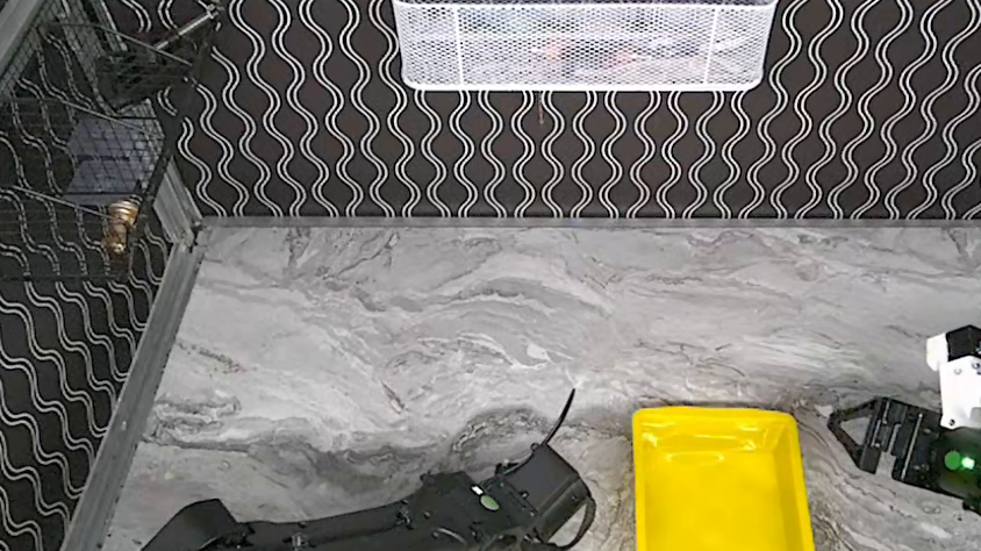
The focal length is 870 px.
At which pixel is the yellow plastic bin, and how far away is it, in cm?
(730, 548), 90.5 cm
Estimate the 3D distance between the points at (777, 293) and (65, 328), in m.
0.866
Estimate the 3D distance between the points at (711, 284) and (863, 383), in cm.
23.2
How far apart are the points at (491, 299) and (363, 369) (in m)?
0.191
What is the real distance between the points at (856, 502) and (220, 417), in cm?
73.9
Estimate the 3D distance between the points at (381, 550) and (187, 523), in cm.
12.1
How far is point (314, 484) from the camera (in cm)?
97.5
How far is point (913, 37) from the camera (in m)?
1.049
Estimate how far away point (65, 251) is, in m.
0.978
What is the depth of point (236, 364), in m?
1.081
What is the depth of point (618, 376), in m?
1.069
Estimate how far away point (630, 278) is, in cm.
116.9
